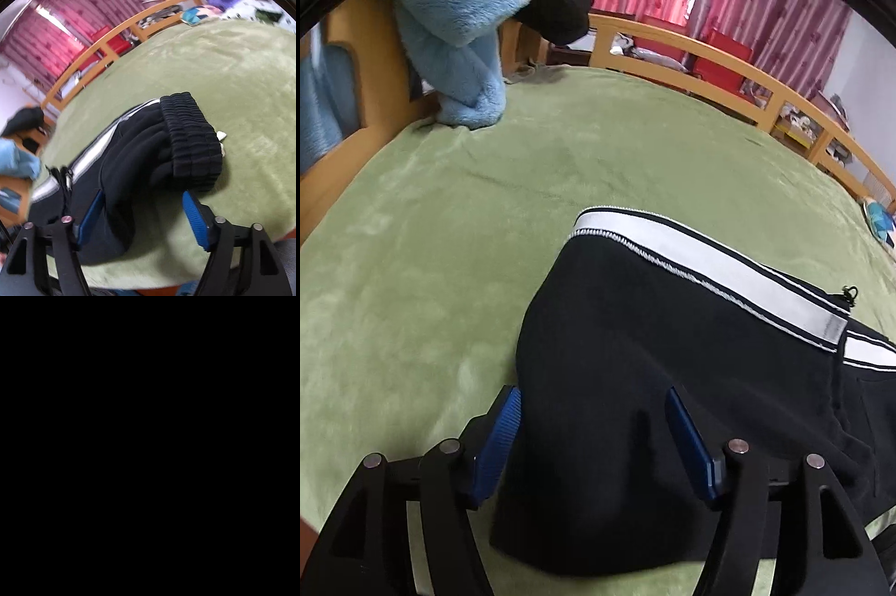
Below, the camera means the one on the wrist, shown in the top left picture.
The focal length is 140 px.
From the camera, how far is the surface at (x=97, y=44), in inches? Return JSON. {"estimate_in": 31.3}
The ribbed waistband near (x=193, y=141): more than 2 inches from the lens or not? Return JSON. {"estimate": true}
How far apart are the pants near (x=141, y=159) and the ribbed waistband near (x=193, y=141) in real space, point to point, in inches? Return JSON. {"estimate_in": 2.0}
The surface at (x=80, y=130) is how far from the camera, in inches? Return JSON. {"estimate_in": 21.5}
